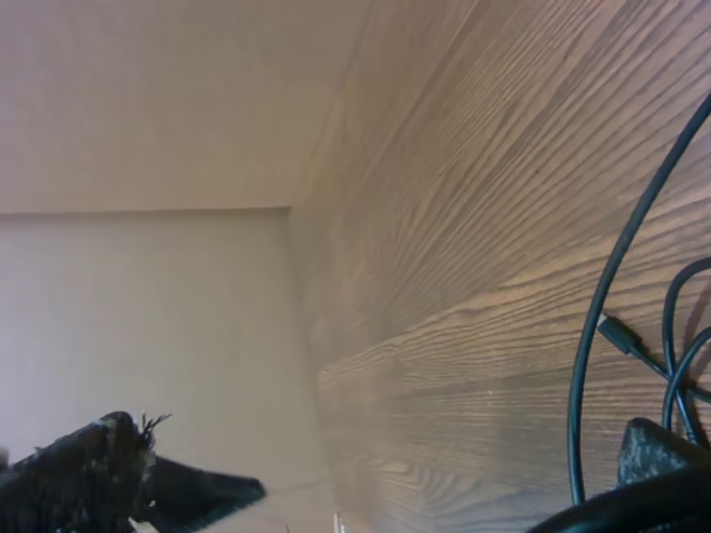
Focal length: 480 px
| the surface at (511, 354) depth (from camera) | 38.5 cm |
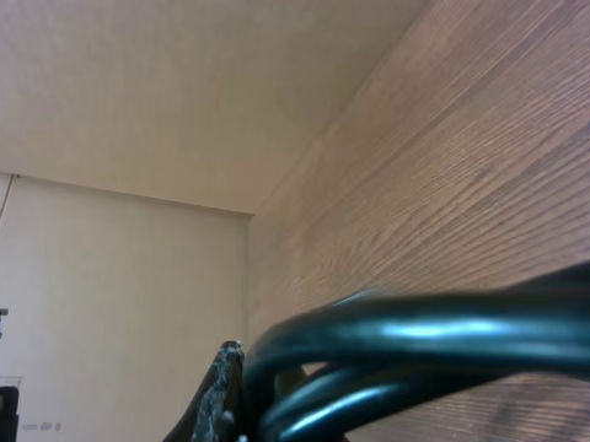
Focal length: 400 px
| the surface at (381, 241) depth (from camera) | 54.6 cm |
